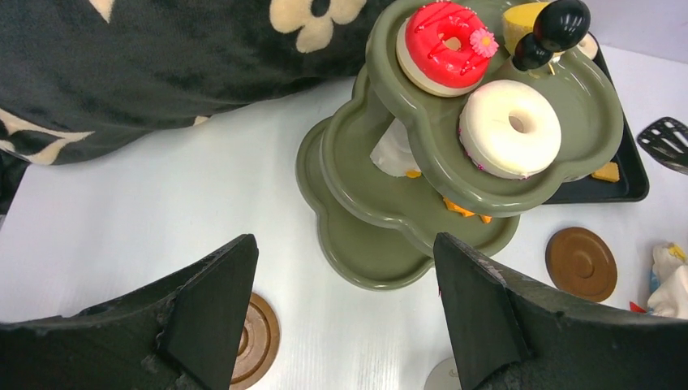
[request] Which direction, right or left, do you sweep the red donut at 448,46 to get it farther from the gripper, as the camera sees it?
[reply] right
[request] Which half of a non-mirrored copy of this photo contains the white donut at 509,129, right or left?
[reply] right
[request] Which half of the frame is the better place to drop a tool that must not touch the white donut at 509,129, left or right?
[reply] left
[request] If you slide a sheet of paper up over the printed photo from its bottom edge, which of the red donut at 448,46 or the white donut at 509,129 gets hidden first?
[reply] the white donut
